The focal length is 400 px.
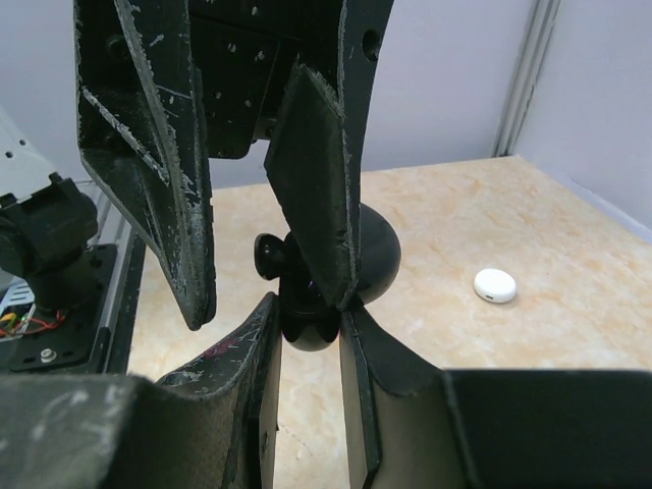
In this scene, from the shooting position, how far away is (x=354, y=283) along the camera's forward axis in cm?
11.7

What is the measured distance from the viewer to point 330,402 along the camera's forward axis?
1.219 ft

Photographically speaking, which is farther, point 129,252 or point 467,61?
point 467,61

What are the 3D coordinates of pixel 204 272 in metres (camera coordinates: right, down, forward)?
(-0.029, 0.006, 0.094)

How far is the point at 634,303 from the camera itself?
0.477 meters

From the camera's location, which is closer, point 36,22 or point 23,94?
point 36,22

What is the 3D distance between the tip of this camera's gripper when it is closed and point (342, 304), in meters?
0.029

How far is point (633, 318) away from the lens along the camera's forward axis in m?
0.458

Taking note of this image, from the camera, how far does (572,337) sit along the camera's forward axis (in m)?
0.434

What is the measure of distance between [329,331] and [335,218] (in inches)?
1.43

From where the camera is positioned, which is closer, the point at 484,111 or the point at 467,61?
the point at 467,61

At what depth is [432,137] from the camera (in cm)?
80.9

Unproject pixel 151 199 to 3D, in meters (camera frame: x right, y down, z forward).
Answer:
(-0.048, -0.013, 0.110)

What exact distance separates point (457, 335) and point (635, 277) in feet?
0.905

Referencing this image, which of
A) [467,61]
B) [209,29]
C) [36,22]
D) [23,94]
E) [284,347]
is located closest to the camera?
[209,29]

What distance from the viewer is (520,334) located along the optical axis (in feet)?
1.435

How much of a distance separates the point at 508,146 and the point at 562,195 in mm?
203

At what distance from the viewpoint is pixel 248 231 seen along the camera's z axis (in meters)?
0.587

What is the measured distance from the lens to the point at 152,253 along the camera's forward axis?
548mm

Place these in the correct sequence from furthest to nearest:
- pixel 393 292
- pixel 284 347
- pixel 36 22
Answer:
pixel 36 22 > pixel 393 292 > pixel 284 347

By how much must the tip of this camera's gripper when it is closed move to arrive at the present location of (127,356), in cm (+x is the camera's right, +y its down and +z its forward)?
(-20.3, 9.3, 26.5)

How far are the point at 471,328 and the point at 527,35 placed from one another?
589 millimetres

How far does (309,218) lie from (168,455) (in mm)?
96

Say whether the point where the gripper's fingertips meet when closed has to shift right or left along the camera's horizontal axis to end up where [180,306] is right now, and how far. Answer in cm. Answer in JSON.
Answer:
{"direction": "left", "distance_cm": 3.2}

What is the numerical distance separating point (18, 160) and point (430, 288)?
0.450m

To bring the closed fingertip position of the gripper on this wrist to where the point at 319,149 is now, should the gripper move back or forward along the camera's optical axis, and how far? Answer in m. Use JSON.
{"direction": "back", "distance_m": 0.024}

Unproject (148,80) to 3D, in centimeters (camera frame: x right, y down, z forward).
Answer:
(-4.0, -3.8, 9.0)
